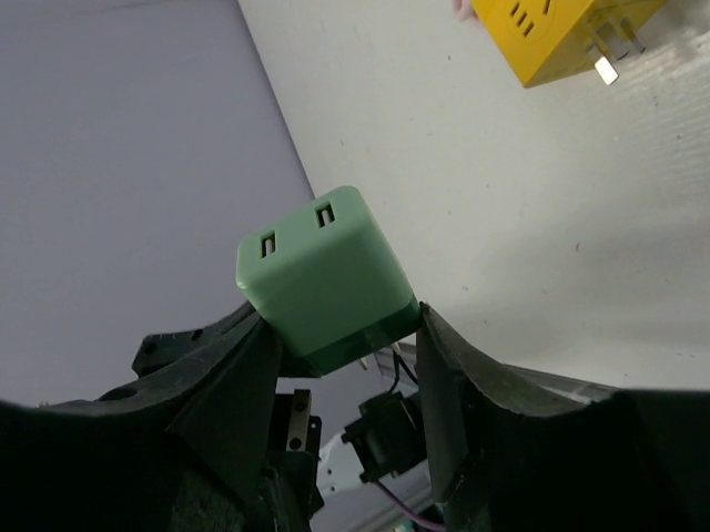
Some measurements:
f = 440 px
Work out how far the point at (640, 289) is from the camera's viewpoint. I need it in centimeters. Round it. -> Approximately 27 cm
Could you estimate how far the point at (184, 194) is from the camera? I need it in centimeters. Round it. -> Approximately 76 cm
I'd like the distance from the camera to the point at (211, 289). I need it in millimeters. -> Approximately 754 mm
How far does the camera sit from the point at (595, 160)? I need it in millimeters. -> Approximately 265 mm
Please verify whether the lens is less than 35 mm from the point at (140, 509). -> No
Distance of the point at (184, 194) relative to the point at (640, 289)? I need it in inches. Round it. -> Approximately 28 in
